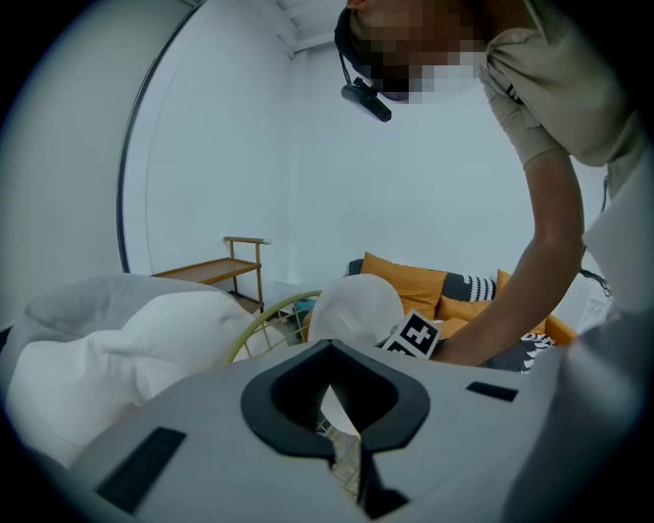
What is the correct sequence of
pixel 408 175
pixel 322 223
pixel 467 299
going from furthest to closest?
pixel 322 223 > pixel 408 175 > pixel 467 299

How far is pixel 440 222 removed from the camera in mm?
865

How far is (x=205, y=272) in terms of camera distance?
1.893 feet

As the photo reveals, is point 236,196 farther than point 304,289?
No

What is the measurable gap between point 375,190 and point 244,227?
3.054 feet

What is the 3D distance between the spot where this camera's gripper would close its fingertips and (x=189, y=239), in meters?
0.926

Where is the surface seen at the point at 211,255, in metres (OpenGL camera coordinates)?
(-0.677, 0.039, -0.783)

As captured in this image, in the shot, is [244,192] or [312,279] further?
[312,279]

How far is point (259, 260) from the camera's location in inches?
30.20

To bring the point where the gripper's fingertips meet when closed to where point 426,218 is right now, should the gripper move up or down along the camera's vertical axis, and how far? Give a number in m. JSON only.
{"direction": "up", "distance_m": 0.347}

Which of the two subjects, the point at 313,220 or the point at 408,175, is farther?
the point at 313,220

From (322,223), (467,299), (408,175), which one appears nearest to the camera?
(467,299)

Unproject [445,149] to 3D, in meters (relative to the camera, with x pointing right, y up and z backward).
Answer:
(0.796, 0.761, -0.748)

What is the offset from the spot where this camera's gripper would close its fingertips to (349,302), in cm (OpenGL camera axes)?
(5.2, -5.2, -28.1)

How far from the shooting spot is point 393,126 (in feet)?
2.702

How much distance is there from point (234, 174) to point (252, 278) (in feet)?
2.435

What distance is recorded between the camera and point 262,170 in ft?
3.279

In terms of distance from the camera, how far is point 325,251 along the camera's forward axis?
1.199 m

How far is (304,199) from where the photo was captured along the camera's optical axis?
117.5 centimetres

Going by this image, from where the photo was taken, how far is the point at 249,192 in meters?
0.952

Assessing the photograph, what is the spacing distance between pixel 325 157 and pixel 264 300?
4.132 feet

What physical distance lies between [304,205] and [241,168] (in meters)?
0.532

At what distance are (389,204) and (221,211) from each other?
3.523 feet

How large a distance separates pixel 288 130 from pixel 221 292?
57.58 inches

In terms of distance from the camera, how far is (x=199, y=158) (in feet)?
1.942

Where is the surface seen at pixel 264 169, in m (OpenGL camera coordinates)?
(-0.471, 0.706, -1.015)

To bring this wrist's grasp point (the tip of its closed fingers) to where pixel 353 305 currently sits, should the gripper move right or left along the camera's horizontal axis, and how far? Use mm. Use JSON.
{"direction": "right", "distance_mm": 61}
